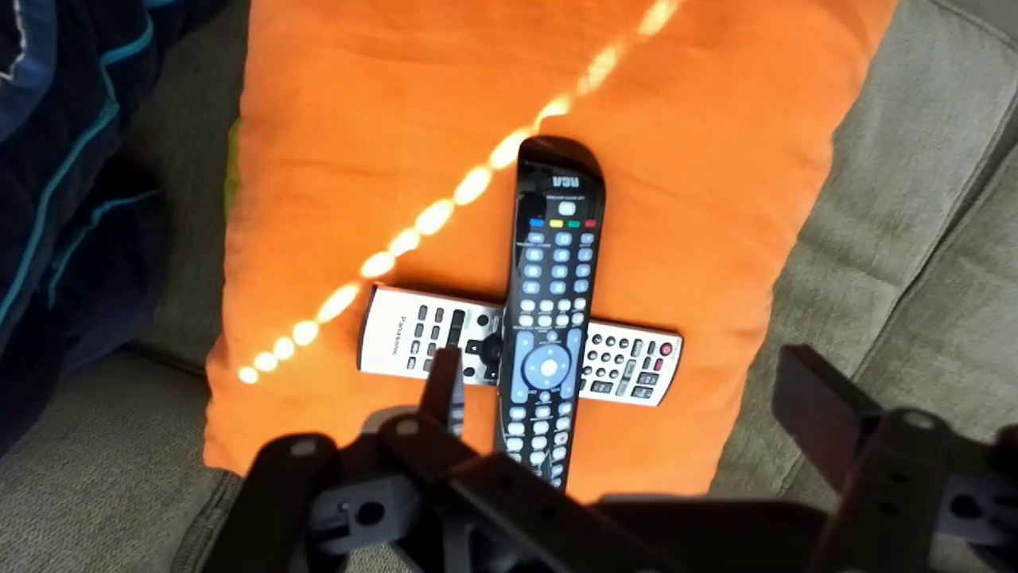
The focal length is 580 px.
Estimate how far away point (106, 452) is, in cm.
43.2
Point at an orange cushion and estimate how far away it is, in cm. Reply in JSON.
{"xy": [357, 160], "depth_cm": 29.8}
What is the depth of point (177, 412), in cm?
48.1
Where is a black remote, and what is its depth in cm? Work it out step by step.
Position in the image: (555, 263)
Endpoints: (504, 308), (589, 317)
Apparent size = √((589 - 504)² + (317 - 308)²) = 85 px
Actual size ≈ 4.2 cm
Distance = focal length · actual size / apparent size = 580 · 4.2 / 85 = 28.7 cm
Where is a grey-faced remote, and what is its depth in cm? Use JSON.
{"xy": [422, 327], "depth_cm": 31.1}
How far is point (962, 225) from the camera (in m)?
0.558
